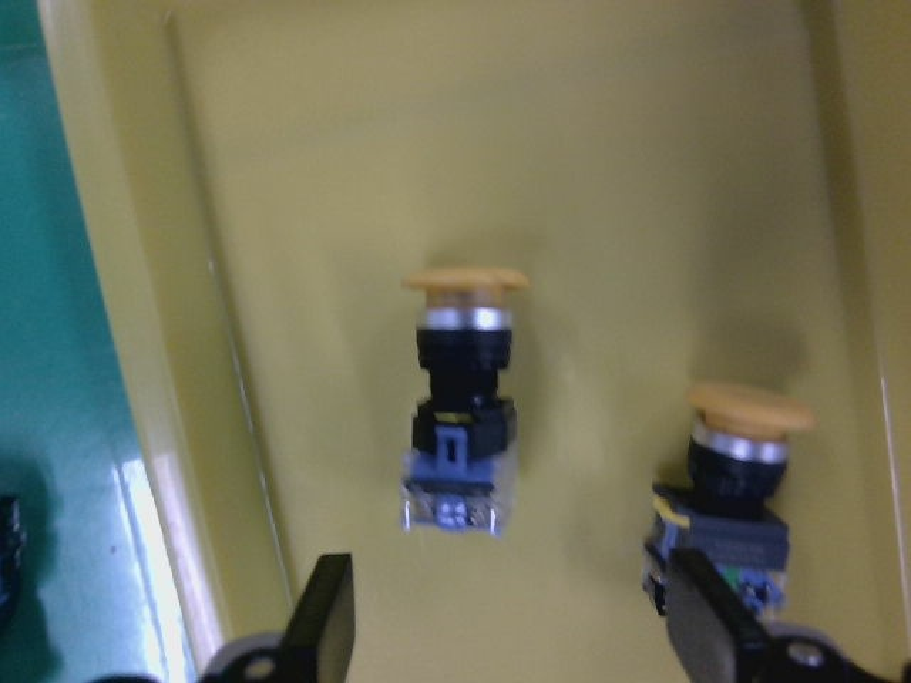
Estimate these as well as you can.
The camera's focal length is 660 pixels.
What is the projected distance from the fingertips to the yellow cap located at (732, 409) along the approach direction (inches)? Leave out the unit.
1.6
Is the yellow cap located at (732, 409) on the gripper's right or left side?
right
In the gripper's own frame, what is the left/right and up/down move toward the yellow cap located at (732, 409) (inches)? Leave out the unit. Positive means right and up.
2.7, 1.3
